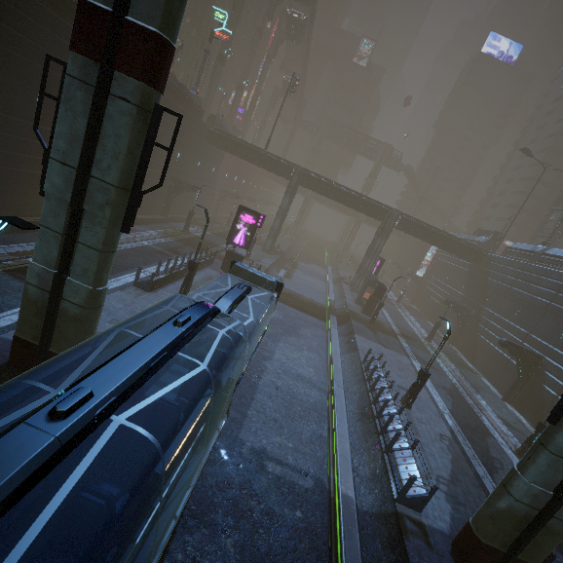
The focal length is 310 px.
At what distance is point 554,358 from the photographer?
77.1 ft

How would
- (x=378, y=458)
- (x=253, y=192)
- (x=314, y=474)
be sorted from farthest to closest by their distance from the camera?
(x=253, y=192), (x=378, y=458), (x=314, y=474)

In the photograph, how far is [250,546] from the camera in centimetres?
869

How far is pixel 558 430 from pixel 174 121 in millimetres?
37398

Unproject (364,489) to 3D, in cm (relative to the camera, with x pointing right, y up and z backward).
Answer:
(328, -819, -1188)

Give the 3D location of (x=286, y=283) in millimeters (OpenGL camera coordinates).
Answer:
(682, -335, -37198)

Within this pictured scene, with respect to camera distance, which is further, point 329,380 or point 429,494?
point 329,380

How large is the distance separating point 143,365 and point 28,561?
249 centimetres

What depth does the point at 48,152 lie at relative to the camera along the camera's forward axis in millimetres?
8634

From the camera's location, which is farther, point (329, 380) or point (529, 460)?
point (329, 380)

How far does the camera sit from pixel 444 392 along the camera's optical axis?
73.4 ft

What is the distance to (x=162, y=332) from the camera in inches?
218

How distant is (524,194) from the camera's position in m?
64.2

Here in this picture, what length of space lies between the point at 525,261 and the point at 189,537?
38264 millimetres

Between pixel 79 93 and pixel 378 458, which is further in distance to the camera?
pixel 378 458

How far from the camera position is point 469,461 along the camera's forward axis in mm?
15086

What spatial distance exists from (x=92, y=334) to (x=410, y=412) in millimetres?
16391

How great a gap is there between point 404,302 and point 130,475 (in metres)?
53.9

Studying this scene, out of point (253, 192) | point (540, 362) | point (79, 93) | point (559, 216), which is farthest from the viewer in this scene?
point (253, 192)

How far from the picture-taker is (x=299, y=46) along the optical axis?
63420 mm

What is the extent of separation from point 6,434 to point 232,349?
23.7ft

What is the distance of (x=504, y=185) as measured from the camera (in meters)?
71.4

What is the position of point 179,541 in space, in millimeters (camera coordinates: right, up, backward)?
(-2702, -6918, -8187)
